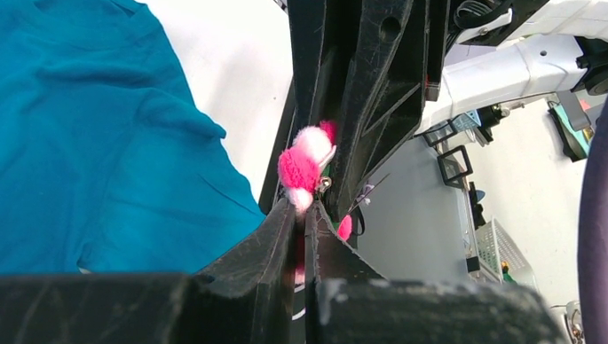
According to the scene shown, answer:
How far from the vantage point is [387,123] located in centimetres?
19.3

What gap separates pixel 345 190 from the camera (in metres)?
0.159

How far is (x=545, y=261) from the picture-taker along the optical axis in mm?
2120

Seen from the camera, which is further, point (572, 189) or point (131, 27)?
point (572, 189)

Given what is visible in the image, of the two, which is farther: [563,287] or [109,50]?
[563,287]

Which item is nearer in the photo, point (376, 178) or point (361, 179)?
point (361, 179)

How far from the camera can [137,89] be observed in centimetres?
34.4

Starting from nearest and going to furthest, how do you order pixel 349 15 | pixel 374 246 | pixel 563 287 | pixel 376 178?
pixel 349 15 < pixel 374 246 < pixel 376 178 < pixel 563 287

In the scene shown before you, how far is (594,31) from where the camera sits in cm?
33.5

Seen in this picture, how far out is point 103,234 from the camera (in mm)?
290

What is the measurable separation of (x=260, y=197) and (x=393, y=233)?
278 millimetres

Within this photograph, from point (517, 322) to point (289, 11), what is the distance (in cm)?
15.7

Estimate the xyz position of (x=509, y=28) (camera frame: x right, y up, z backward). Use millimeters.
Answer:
(147, 102, -266)

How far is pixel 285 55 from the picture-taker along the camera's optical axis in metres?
0.581

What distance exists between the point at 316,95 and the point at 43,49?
26.2 cm

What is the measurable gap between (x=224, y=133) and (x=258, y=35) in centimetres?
22.4

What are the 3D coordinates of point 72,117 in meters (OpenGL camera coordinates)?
(-0.181, 0.043, -0.302)

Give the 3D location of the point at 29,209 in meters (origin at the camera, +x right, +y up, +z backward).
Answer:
(-0.184, -0.025, -0.261)

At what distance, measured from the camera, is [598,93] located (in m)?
0.428

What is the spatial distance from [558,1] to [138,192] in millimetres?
365

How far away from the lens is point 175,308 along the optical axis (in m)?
0.040

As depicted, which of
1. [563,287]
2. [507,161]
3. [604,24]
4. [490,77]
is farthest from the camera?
[507,161]

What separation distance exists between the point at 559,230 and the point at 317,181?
98.48 inches
